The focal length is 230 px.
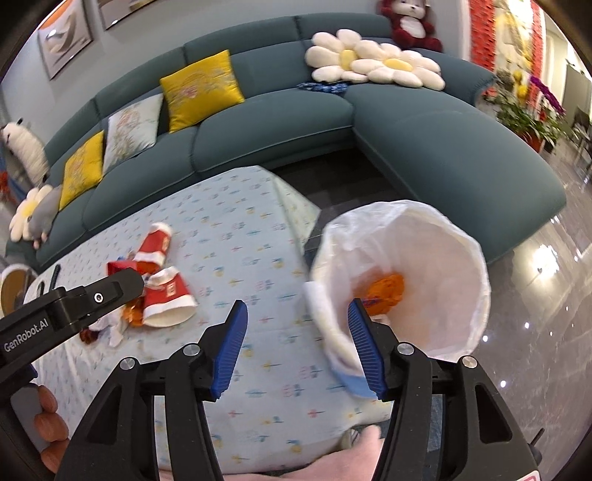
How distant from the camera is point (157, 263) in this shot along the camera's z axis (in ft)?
1.164

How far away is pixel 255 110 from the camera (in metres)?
0.869

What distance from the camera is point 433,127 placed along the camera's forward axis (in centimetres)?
57.8

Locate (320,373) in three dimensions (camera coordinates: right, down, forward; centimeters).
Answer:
(2.6, 14.5, 23.9)

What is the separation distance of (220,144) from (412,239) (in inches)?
30.69

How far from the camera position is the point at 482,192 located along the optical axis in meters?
0.413

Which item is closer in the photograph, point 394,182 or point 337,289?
point 337,289

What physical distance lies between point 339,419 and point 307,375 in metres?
0.067

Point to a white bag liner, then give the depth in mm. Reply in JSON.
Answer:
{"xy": [444, 258], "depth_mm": 326}

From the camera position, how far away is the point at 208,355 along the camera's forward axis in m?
0.077

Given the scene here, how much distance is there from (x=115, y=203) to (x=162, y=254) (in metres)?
0.750

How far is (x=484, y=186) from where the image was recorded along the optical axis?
417 millimetres

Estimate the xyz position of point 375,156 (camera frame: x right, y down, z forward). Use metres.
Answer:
(0.280, -0.330, 0.741)

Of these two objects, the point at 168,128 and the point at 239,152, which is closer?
the point at 239,152

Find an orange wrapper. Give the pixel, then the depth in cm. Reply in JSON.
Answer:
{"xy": [387, 291], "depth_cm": 43.6}

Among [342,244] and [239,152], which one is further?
[239,152]

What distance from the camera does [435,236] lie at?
32.1 centimetres

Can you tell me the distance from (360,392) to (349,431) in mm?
55

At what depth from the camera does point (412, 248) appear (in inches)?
14.58
